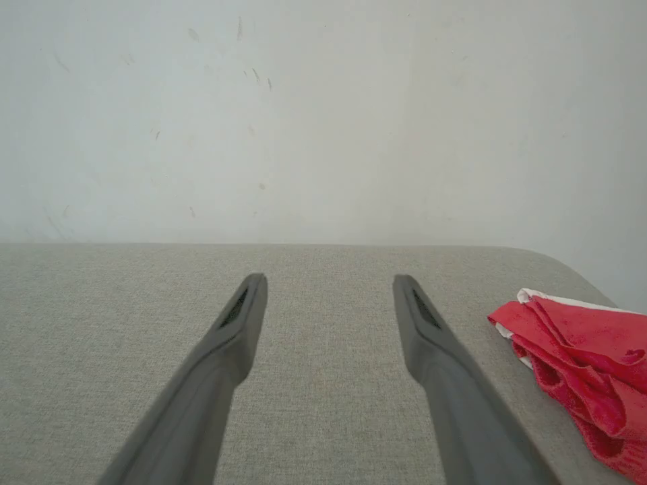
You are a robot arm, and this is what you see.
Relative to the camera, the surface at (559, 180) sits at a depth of 531 mm.
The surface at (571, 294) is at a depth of 357 mm.
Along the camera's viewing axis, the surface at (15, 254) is 432 mm out.
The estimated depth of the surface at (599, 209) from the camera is 551 mm.
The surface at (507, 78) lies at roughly 462 mm from the camera.
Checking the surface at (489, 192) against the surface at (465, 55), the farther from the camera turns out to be the surface at (489, 192).
